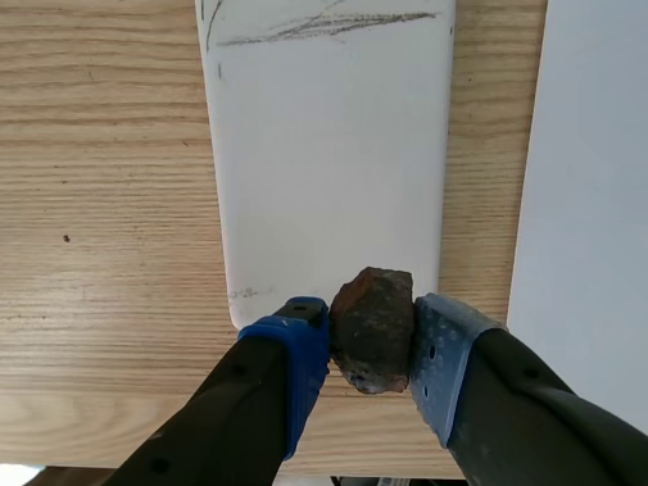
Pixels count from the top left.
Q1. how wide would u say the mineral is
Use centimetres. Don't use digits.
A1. two centimetres

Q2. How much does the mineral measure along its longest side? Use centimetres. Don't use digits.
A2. three centimetres

